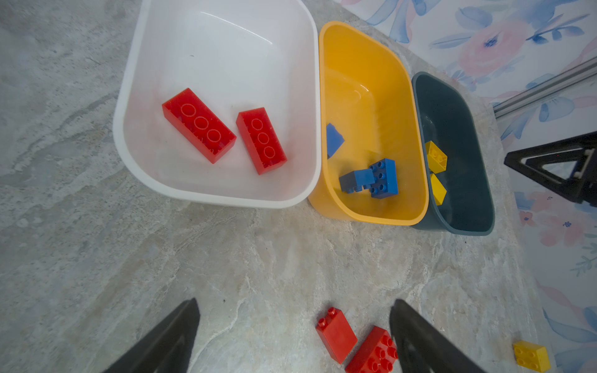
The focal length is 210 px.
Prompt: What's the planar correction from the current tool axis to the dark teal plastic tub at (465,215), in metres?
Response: The in-plane displacement from the gripper axis to the dark teal plastic tub at (465,215) amounts to 0.303 metres to the right and 0.110 metres down.

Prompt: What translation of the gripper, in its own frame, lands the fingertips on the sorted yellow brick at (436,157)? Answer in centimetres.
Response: The hand-frame displacement from the fingertips to the sorted yellow brick at (436,157) is 26.2 centimetres to the right, 2.9 centimetres down and 29.7 centimetres forward.

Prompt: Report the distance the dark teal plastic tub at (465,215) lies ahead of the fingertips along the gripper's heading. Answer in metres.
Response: Around 0.242 metres forward.

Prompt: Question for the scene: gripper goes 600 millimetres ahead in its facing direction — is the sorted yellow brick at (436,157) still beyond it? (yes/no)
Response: no

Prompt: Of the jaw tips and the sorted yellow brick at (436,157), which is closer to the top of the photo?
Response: The sorted yellow brick at (436,157) is nearer the top of the photo than the jaw tips.

